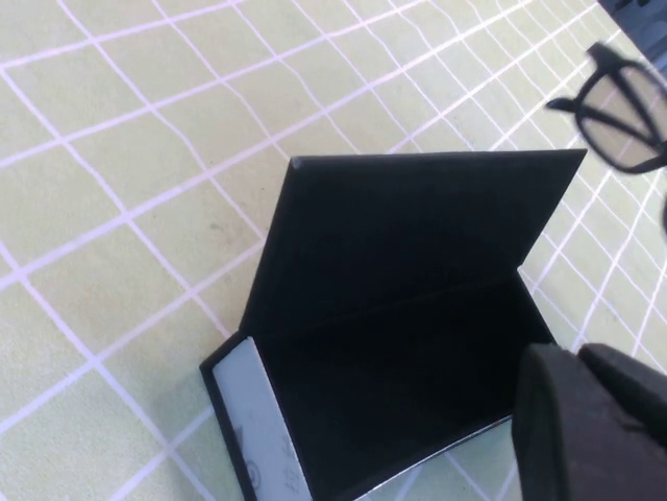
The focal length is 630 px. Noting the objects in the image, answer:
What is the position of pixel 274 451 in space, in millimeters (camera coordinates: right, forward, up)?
(-18, 206, -63)

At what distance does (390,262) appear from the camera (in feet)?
0.767

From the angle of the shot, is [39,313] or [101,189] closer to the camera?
[39,313]

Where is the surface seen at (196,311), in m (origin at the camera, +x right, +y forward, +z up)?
(-0.052, 0.245, -0.020)

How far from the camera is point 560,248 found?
40.3cm

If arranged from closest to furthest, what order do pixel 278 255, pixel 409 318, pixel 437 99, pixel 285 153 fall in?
pixel 278 255, pixel 409 318, pixel 285 153, pixel 437 99

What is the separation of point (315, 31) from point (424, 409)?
246mm

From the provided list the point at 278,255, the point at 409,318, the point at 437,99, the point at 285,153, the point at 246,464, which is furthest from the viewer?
the point at 437,99

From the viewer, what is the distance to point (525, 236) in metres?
0.289

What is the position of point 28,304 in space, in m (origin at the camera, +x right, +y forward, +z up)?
(-0.101, 0.212, -0.015)

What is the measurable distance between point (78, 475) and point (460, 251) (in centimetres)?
16.3

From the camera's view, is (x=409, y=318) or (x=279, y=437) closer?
(x=279, y=437)

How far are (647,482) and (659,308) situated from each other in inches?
16.14

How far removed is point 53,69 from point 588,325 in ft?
1.037

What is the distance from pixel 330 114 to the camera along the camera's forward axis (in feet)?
1.149

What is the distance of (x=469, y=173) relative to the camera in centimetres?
22.4

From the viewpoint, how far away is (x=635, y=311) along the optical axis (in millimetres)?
412

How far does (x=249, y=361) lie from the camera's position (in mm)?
212

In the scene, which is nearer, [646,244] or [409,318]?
[409,318]

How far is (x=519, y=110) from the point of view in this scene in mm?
466

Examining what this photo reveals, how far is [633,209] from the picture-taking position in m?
0.482

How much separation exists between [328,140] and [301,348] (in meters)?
0.147

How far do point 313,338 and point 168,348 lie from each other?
0.175 ft
